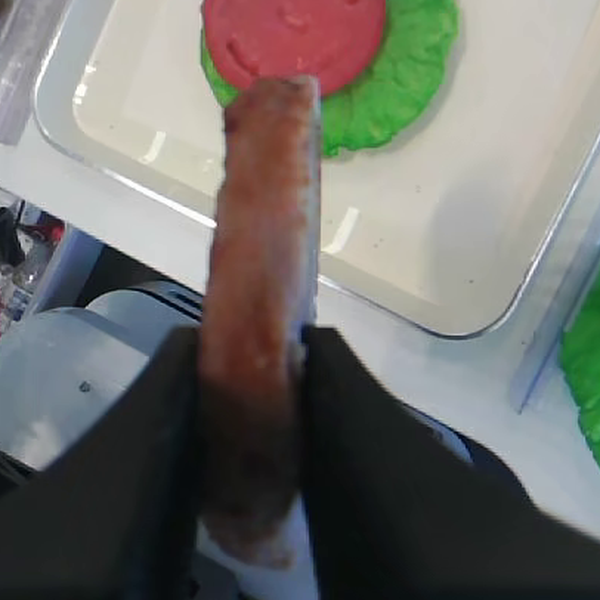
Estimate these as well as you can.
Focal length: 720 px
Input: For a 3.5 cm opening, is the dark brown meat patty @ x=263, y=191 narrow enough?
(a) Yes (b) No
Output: a
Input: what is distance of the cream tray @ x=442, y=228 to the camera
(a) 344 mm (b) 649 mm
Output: a
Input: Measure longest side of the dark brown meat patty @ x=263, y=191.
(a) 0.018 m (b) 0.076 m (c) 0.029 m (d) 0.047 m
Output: b
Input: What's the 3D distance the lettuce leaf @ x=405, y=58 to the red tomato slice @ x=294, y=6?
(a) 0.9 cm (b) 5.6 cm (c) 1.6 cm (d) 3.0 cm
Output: b
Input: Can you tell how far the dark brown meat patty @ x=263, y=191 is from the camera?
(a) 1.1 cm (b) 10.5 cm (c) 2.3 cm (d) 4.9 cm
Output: b
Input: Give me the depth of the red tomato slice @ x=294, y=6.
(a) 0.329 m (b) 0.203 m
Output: a
